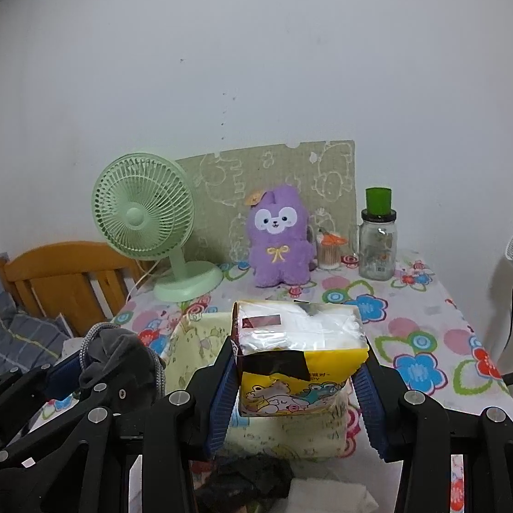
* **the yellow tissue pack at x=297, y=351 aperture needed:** 4 centimeters
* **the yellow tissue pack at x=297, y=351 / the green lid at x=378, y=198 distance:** 48 centimeters
